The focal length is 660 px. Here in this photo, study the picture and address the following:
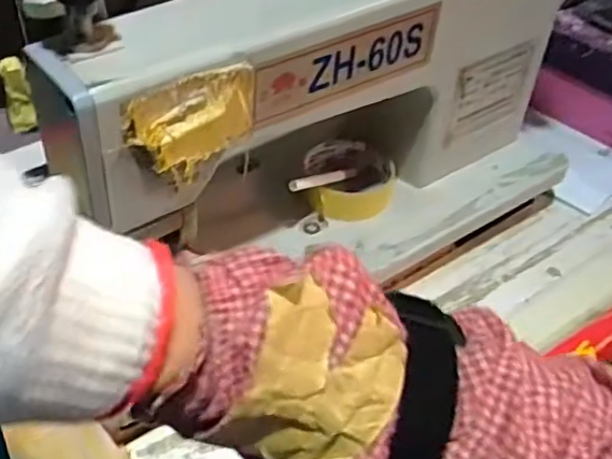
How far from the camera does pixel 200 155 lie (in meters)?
0.414

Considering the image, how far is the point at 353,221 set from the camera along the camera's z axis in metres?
0.582

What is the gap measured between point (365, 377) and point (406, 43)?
13.34 inches

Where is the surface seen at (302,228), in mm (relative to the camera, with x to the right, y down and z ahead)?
(-5, -1, 589)

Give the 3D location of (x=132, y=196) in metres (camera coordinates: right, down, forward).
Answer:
(-0.113, -0.022, 0.419)

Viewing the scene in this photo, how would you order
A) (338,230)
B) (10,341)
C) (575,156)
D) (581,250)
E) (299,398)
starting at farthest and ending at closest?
(575,156)
(581,250)
(338,230)
(299,398)
(10,341)

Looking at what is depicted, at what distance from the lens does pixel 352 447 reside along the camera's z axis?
23.4 centimetres

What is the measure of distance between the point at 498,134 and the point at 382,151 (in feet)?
0.398

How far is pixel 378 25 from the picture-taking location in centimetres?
47.2

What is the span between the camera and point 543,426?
24.9cm

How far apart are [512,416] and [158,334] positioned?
12.7 centimetres

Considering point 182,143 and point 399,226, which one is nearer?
point 182,143

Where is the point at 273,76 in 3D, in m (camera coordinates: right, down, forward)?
(-0.022, -0.101, 0.437)

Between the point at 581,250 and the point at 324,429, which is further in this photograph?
the point at 581,250

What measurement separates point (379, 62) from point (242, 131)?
0.127 m

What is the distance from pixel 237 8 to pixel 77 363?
0.324 meters

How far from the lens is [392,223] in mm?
592

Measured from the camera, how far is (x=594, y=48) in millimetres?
800

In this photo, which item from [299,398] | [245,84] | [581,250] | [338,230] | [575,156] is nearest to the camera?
[299,398]

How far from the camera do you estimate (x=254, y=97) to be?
434 millimetres

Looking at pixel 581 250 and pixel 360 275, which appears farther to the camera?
pixel 581 250

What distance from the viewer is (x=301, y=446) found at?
0.227m

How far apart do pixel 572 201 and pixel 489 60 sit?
210 mm
